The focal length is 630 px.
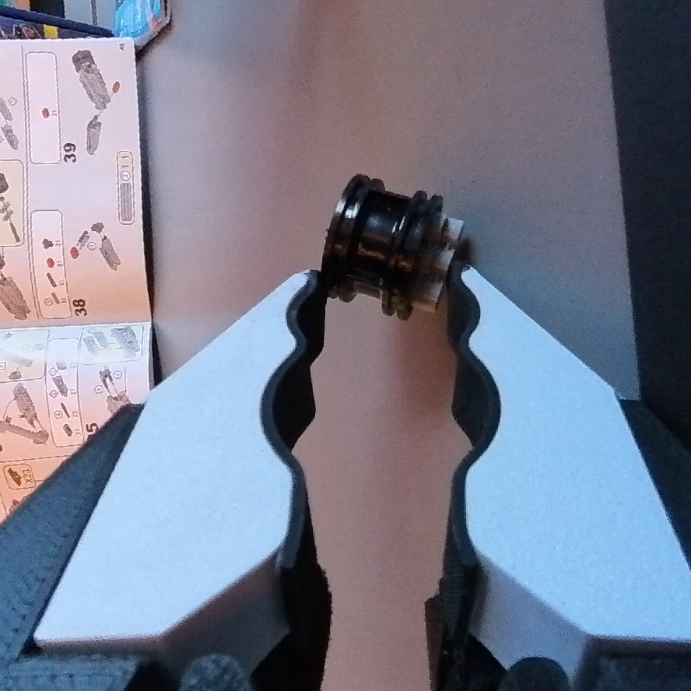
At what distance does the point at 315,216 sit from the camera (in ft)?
0.722

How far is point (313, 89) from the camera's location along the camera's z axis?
215 millimetres

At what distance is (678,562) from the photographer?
2.69 inches

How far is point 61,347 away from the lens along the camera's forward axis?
1.354 feet

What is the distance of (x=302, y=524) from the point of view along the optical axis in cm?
7.7

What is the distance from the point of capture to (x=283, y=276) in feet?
0.811
